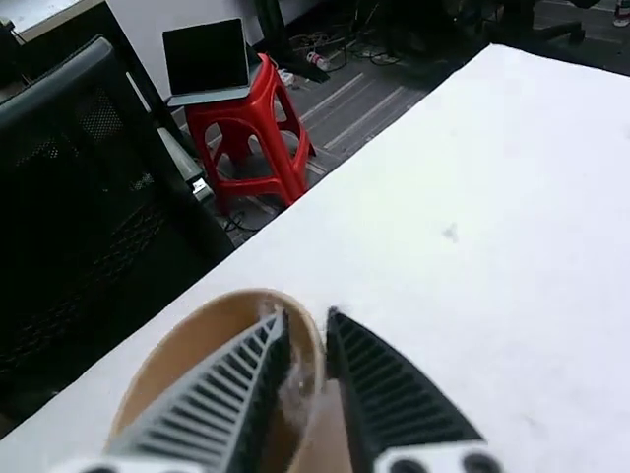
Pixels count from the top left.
Prompt: the spot at pixel (389,420) or the spot at pixel (152,69) nearer to camera
Response: The spot at pixel (389,420).

Prompt: the spot at pixel (317,247) or the spot at pixel (619,424) nearer to camera
Response: The spot at pixel (619,424).

Prompt: the spot at pixel (415,77) or the spot at pixel (390,334) nearer to camera
Response: The spot at pixel (390,334).

Prompt: Distance of the spot at pixel (477,32) from camera < 300 cm?
Response: Yes.

Prompt: What is the direct line distance between the spot at pixel (477,32) and the spot at pixel (415,77) (centimetres)?
Response: Around 21.4 cm.

Prompt: Could you tell me how far apart the spot at pixel (390,334) and the spot at pixel (152,69) really are (centimetres)?
Response: Around 134.3 cm.

